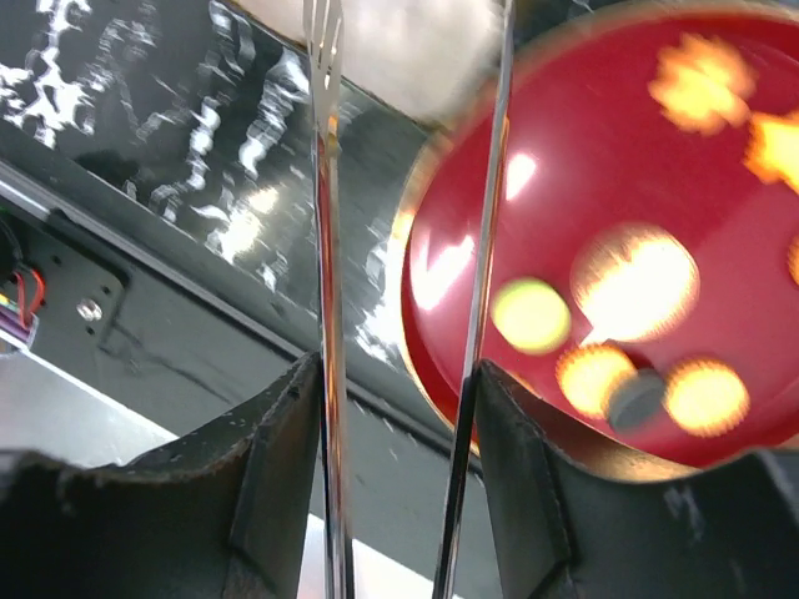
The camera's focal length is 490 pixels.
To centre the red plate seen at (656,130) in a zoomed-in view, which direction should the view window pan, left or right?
right
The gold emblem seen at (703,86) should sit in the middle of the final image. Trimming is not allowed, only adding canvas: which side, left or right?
right
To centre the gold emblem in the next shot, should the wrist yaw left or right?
right
